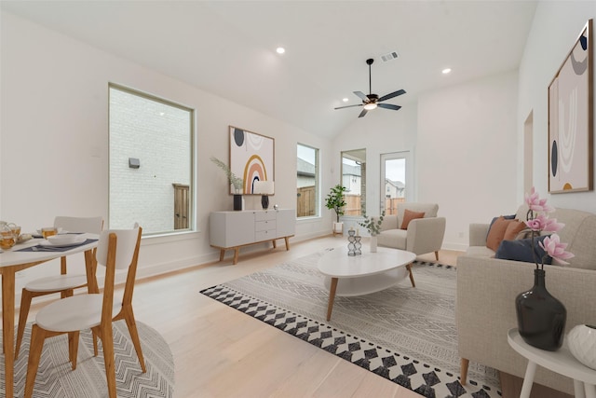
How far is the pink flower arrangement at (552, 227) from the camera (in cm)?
102.5
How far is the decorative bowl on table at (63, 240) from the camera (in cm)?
139.5
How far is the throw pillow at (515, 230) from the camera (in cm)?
239.8
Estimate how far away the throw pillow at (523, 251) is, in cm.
135.4
